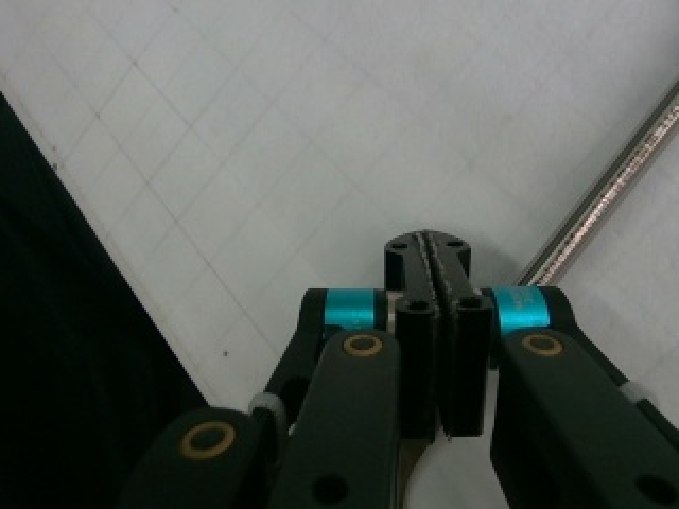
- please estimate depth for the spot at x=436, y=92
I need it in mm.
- 118mm.
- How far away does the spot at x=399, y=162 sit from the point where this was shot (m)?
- 0.120m.
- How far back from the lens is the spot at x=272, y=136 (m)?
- 0.138m.
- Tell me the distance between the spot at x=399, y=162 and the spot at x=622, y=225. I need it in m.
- 0.055m.
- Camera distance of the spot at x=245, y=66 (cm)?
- 14.6cm.
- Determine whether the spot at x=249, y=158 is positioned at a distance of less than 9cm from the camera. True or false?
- False.
